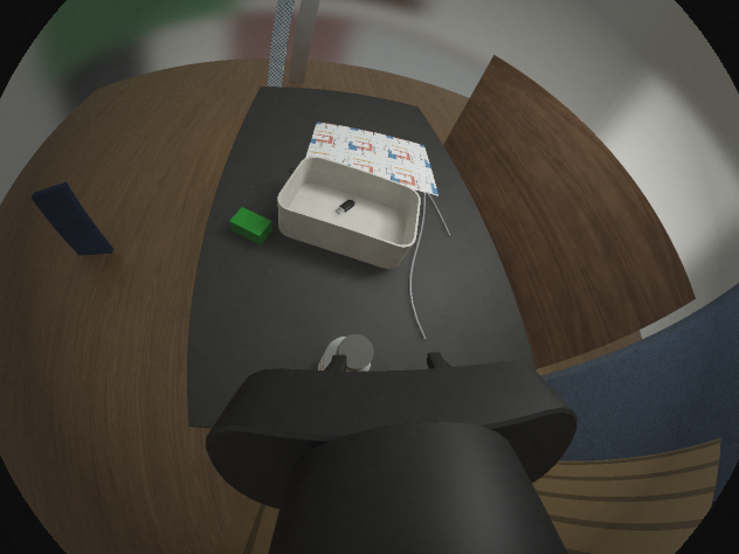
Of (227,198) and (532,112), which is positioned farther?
(532,112)

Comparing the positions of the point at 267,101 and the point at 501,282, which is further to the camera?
the point at 267,101

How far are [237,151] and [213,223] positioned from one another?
0.670 feet

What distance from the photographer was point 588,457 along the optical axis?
0.693m

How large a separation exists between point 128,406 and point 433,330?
145.1cm

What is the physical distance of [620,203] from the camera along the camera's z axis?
0.336 meters

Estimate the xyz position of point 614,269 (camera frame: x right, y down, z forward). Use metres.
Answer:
(0.517, -0.016, 0.365)

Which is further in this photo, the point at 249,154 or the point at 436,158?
the point at 436,158

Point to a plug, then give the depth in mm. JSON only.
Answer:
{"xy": [345, 207], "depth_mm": 431}

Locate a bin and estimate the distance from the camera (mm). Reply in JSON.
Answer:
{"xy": [367, 214], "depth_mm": 447}

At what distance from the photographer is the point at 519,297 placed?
2.118 feet

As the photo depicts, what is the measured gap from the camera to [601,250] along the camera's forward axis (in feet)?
1.296

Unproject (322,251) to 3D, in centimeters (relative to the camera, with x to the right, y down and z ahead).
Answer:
(-7.3, -3.9, 38.9)

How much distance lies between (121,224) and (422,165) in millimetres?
1904

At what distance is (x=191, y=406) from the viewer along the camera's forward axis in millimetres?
235

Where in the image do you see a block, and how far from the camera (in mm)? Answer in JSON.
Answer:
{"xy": [251, 226], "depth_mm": 350}

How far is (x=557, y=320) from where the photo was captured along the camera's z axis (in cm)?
51.7

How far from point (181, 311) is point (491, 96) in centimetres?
164.7

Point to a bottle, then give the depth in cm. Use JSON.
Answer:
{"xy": [353, 351], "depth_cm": 20.5}

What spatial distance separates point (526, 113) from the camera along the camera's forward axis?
0.540 metres

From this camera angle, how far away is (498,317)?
42.2 centimetres
